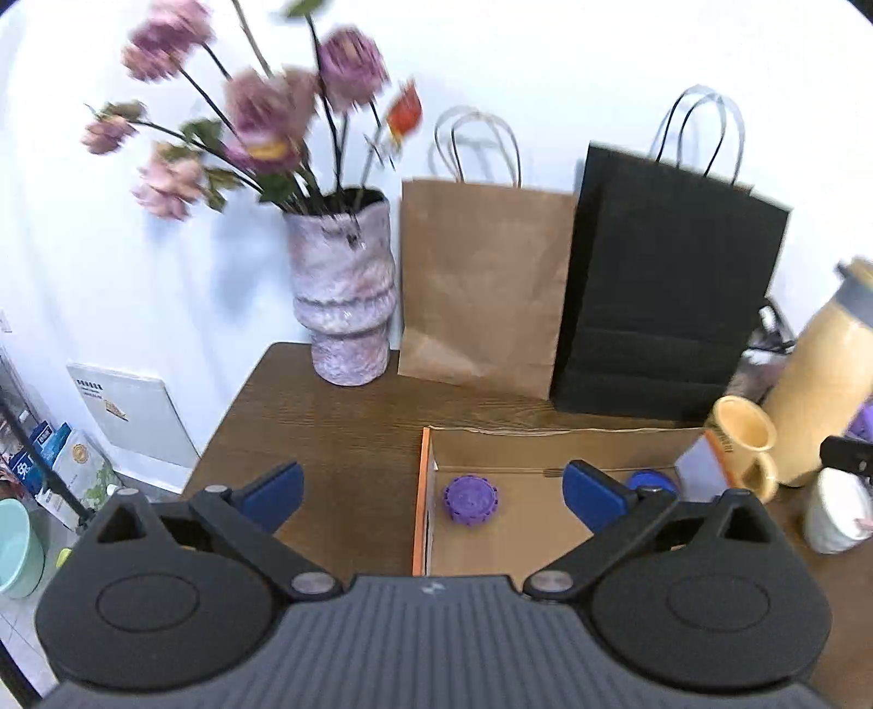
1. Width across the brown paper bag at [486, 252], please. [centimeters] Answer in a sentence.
The real width of the brown paper bag at [486, 252] is roughly 20.1 centimeters.
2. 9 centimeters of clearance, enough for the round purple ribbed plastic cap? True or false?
true
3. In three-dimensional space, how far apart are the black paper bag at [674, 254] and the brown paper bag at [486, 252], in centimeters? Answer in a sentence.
The estimated distance from the brown paper bag at [486, 252] to the black paper bag at [674, 254] is 21.7 centimeters.
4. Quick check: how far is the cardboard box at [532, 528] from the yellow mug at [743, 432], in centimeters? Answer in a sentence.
A string stretched from the cardboard box at [532, 528] to the yellow mug at [743, 432] would measure 30.9 centimeters.
